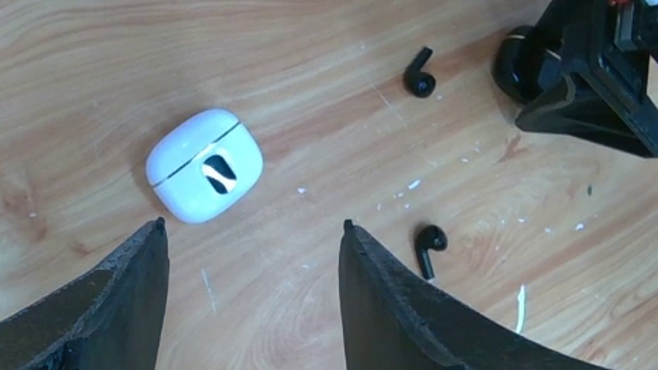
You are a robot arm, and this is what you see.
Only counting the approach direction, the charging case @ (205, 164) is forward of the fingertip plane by 10cm.
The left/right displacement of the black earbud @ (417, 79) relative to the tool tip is 9cm to the right.
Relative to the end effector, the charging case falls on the left.
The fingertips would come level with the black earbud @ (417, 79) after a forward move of 17cm.
